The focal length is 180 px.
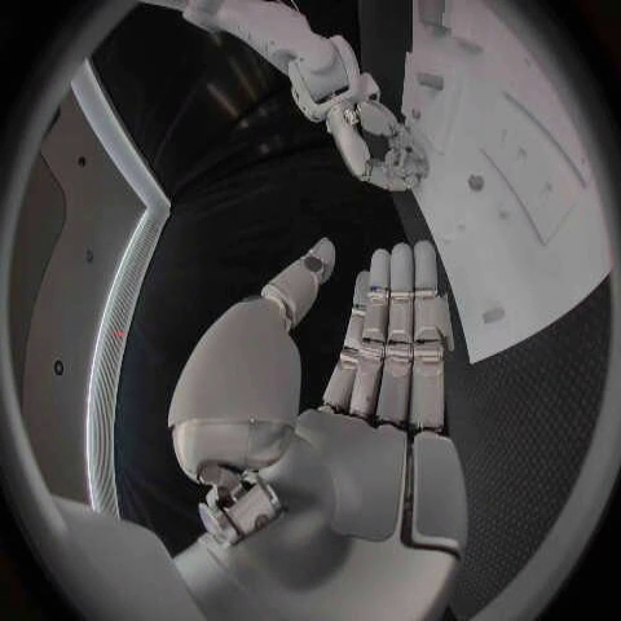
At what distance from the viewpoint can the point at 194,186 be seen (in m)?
1.309

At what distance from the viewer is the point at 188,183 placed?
125.7 centimetres

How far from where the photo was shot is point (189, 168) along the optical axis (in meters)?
1.157

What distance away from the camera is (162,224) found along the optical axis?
131.3cm

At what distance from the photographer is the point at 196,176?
4.043ft

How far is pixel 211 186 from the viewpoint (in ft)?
4.449

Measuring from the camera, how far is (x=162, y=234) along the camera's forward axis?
130.7 cm
